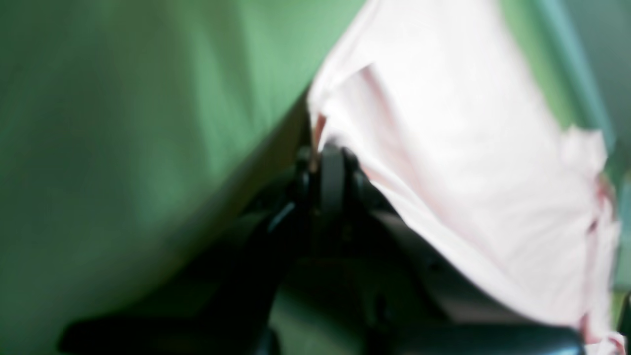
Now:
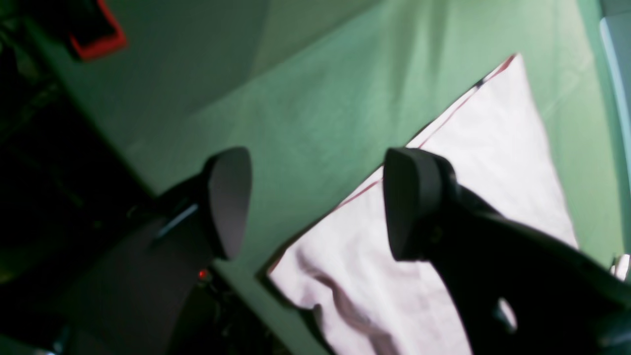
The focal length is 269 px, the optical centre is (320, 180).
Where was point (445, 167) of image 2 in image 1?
on the gripper
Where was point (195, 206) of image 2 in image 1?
on the gripper
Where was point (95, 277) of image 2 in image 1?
on the gripper
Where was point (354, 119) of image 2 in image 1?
[135, 203]
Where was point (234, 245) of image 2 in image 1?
on the gripper
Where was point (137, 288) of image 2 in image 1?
on the gripper
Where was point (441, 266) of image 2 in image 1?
on the gripper
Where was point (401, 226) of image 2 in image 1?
on the gripper
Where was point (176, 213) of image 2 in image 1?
on the gripper
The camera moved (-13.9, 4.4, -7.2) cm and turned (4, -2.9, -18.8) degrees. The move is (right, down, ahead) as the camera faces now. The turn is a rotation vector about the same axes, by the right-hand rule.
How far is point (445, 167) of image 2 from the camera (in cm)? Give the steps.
Same point in image 1: it moves with the camera, so can't triangulate
Estimated depth ≈ 8.0 cm
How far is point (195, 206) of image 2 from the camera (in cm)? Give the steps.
Same point in image 1: it moves with the camera, so can't triangulate
Estimated depth ≈ 7.7 cm
